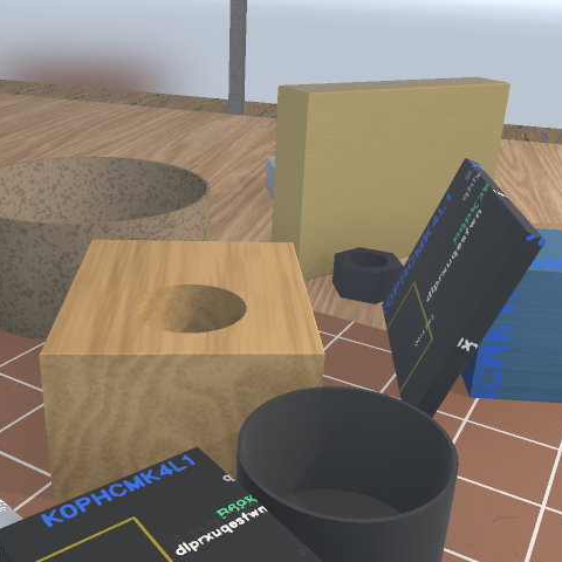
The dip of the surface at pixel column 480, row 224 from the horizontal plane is 68°.
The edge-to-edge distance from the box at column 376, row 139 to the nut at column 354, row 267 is 0.008 meters.
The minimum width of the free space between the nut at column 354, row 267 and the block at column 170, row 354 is 0.066 meters.
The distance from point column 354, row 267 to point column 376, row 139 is 0.071 meters.
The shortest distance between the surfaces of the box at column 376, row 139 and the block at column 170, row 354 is 0.077 meters.
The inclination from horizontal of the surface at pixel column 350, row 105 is 90°.
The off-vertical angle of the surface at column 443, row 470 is 0°.
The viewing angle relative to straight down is 67°.
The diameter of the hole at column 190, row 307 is 0.036 meters.
